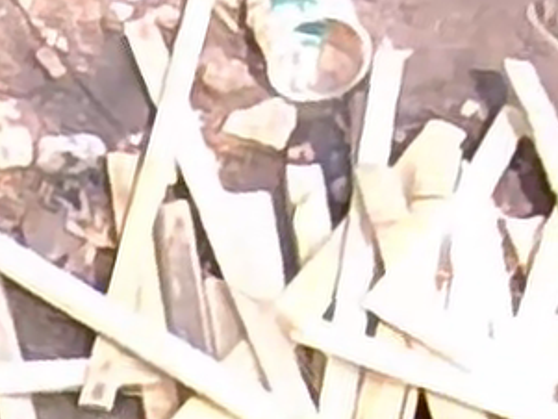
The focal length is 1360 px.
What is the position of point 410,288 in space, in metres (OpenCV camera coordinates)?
(0.101, 0.061, 1.064)

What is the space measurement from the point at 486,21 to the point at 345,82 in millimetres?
183

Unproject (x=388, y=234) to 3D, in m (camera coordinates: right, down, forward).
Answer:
(0.086, 0.020, 1.094)

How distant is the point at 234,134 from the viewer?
3.964 ft

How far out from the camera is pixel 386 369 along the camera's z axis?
1.003 meters

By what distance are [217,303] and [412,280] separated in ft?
0.501

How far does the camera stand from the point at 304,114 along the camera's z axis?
1244 millimetres

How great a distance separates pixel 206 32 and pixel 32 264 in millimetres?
329

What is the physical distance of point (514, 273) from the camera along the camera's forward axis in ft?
3.733

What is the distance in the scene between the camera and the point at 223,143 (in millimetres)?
1194

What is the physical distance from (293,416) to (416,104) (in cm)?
40.8

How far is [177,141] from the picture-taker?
1.167 m

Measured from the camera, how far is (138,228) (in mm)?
1093

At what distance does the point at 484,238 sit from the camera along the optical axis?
1120mm

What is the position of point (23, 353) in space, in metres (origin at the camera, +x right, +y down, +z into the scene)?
(-0.192, 0.108, 1.005)

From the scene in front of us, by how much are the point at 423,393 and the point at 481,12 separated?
515mm

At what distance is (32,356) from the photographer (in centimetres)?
100.1

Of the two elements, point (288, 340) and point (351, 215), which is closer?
point (288, 340)

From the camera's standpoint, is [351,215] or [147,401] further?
[351,215]

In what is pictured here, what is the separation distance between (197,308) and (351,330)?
0.119 meters
